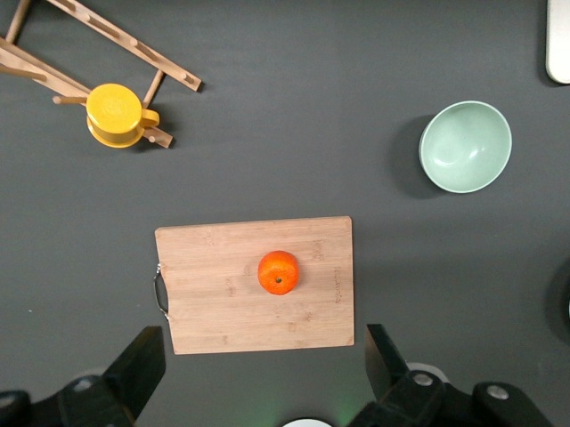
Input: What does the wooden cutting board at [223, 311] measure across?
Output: 32.4 centimetres
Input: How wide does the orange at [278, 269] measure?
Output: 6.5 centimetres
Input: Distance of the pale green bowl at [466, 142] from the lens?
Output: 55.1 centimetres
